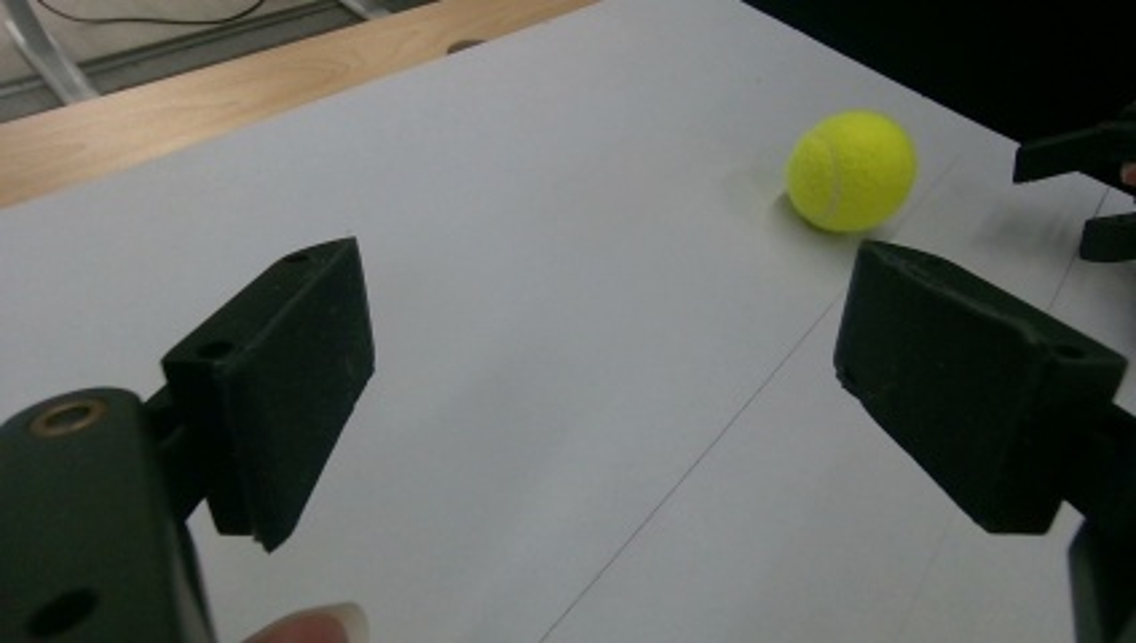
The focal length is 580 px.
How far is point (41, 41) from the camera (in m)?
1.321
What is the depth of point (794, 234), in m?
0.341
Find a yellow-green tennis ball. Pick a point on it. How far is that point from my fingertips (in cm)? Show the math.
Where the fingertips would meet: at (593, 296), depth ≈ 10.8 cm
Yellow-green tennis ball: at (850, 170), depth ≈ 30.3 cm
Forward = object depth - fingertip depth = 30.3 - 10.8 = 19.5 cm
Right of the fingertips ≈ 14.4 cm
Down from the fingertips ≈ -7.5 cm
Total distance = √(forward² + right² + down²) = √(19.5² + 14.4² + (-7.5)²) = 25.4 cm
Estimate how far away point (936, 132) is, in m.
0.448
